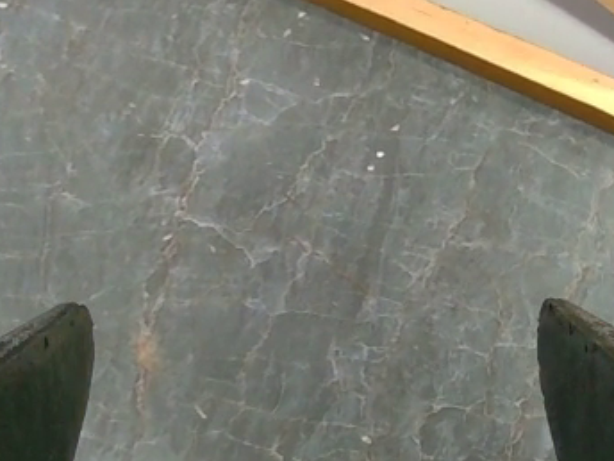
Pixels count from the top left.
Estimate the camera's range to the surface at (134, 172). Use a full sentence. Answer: The distance from the camera to the surface at (134, 172) comes out to 35.9 cm.
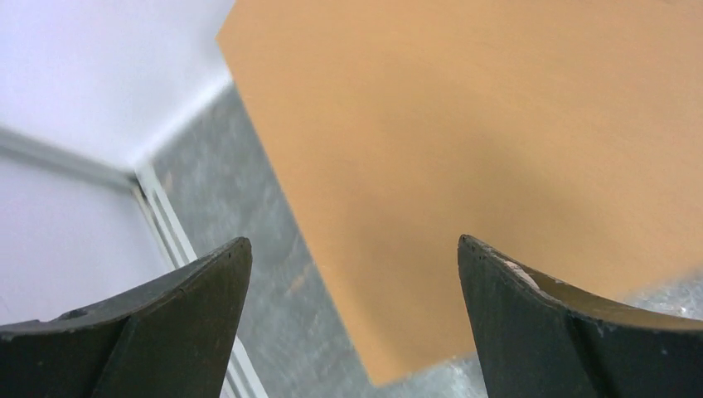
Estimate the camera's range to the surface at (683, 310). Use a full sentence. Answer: The distance from the camera to the surface at (683, 310) comes out to 32.1 cm.
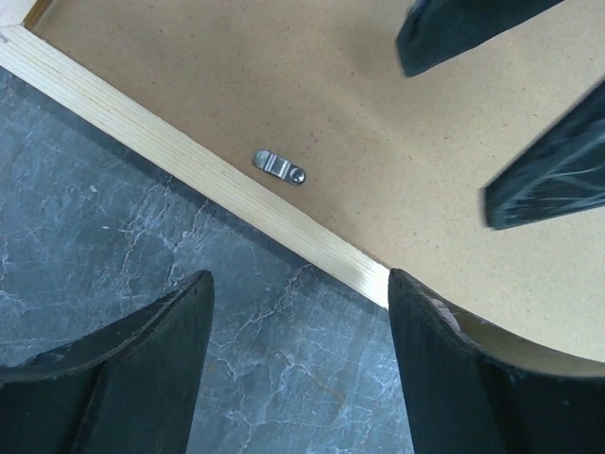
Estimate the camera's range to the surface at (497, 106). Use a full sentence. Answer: The distance from the camera to the surface at (497, 106) comes out to 18.7 cm.
